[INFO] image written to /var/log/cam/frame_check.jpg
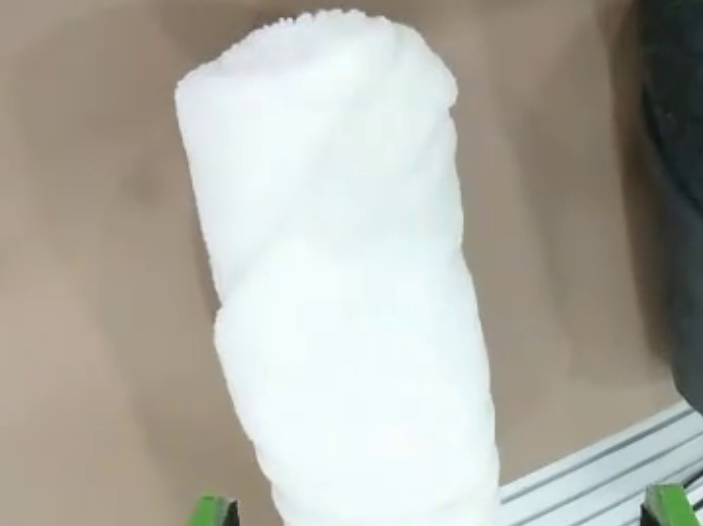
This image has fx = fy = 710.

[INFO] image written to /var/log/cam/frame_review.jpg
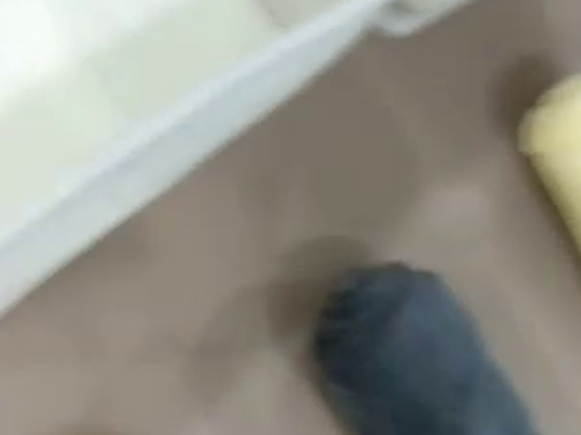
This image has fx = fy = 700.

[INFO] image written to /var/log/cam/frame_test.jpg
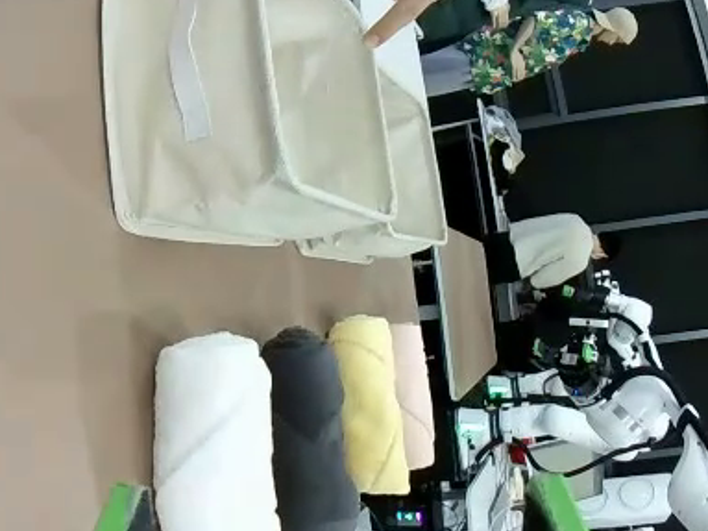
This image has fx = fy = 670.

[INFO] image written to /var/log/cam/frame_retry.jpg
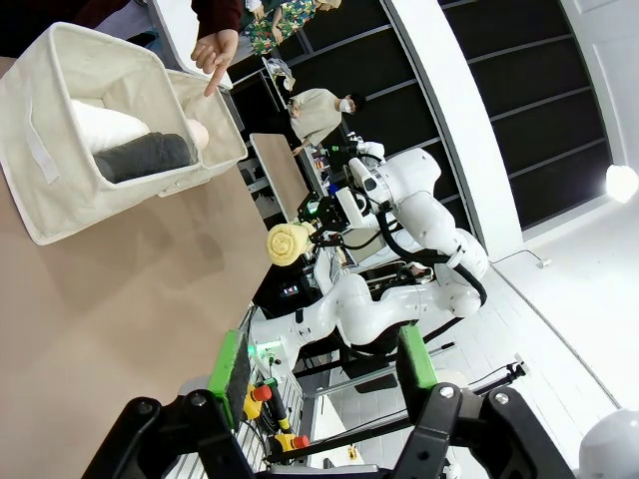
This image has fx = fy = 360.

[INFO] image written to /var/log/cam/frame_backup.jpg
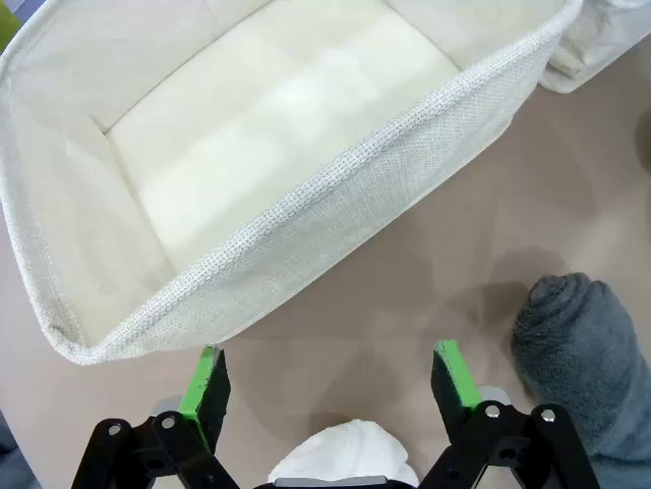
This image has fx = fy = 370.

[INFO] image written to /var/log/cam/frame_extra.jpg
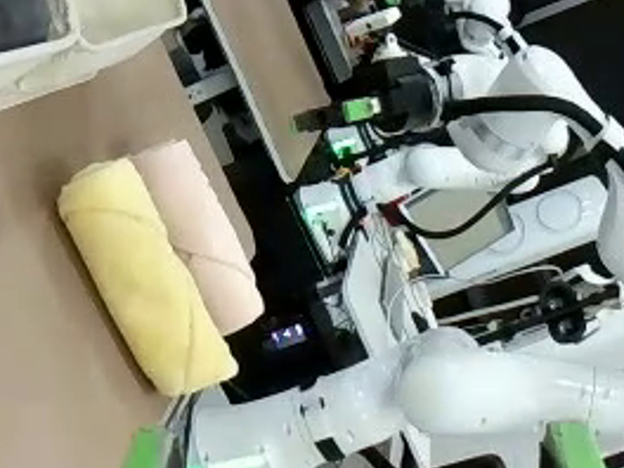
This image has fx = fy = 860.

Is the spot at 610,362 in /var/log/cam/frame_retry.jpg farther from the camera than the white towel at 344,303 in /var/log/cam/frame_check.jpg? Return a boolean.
true
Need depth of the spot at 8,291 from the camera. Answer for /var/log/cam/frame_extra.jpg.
61.0cm
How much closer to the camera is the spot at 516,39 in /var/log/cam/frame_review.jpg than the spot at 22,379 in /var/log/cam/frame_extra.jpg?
13.2cm
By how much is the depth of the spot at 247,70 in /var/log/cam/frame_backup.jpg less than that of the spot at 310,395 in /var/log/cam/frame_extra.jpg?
82.2cm
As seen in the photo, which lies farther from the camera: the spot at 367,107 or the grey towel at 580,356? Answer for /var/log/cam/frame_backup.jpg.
the spot at 367,107
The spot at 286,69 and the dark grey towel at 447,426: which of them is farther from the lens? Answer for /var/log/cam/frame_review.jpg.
the dark grey towel at 447,426
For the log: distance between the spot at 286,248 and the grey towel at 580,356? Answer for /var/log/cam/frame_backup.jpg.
15.3cm
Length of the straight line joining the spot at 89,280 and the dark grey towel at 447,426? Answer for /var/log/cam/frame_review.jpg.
17.7cm
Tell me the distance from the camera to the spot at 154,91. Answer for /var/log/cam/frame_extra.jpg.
107.5cm
